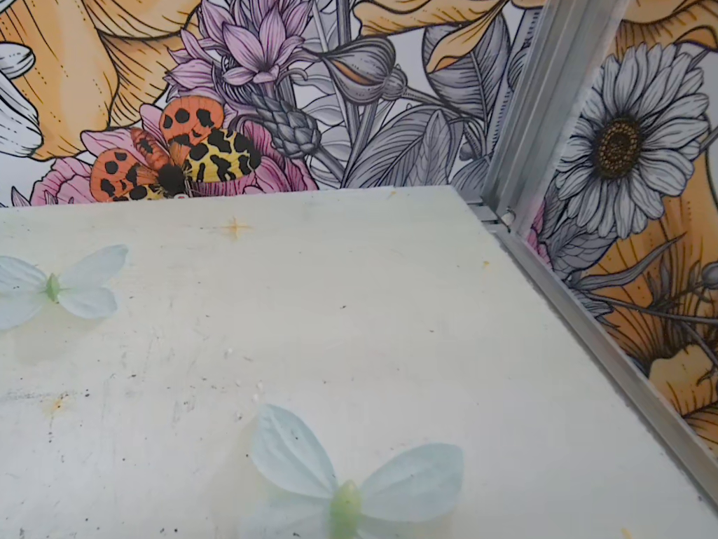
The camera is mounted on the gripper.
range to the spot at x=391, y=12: 0.395 m.
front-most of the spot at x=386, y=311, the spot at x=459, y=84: The spot at x=386, y=311.
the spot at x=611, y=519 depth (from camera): 0.221 m.
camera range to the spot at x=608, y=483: 0.235 m.
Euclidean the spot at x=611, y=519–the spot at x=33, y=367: 0.293 m.
